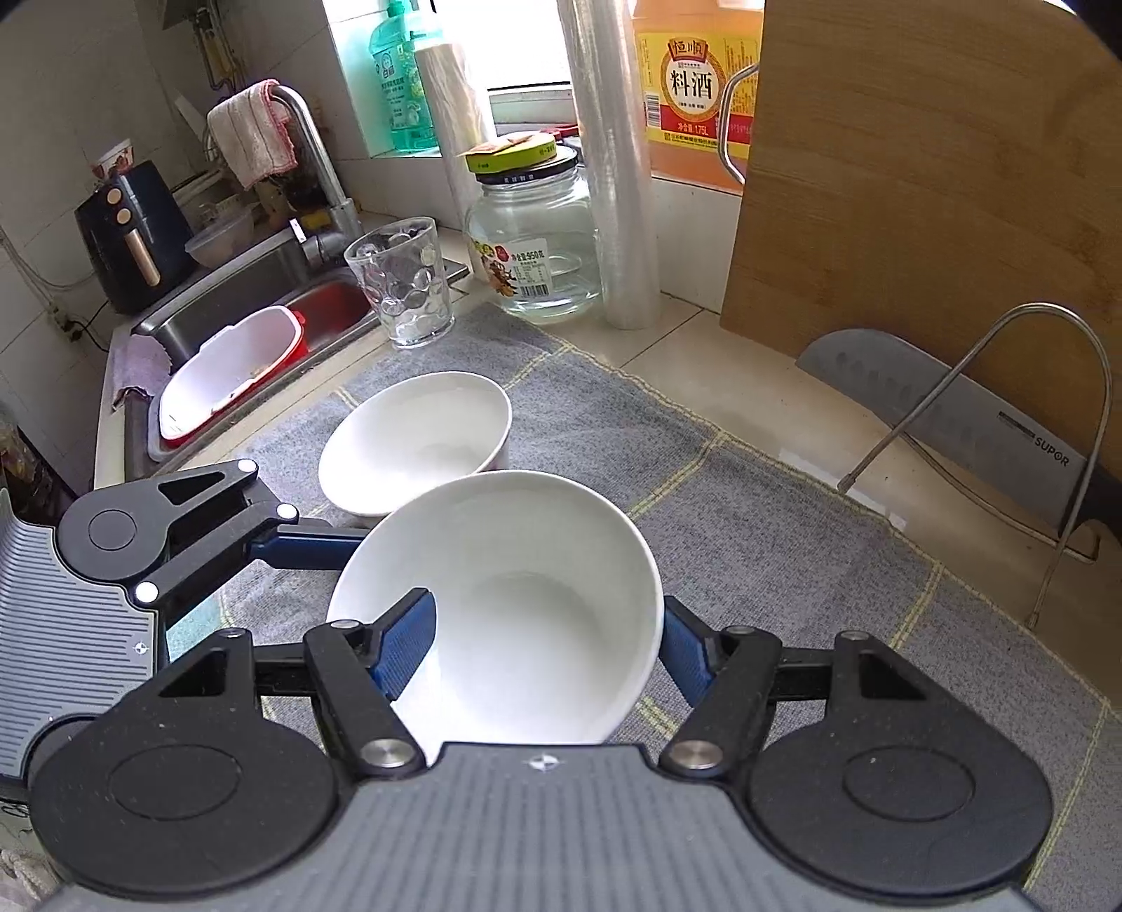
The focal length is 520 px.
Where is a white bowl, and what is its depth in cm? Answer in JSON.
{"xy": [426, 432], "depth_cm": 30.9}
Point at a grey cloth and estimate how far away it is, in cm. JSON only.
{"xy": [754, 543], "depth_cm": 24.8}
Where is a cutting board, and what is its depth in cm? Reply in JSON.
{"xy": [937, 163], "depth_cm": 15.6}
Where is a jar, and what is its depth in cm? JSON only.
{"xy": [531, 232], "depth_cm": 36.6}
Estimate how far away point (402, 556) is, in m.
0.15
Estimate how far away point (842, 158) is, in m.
0.19
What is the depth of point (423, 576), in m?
0.15
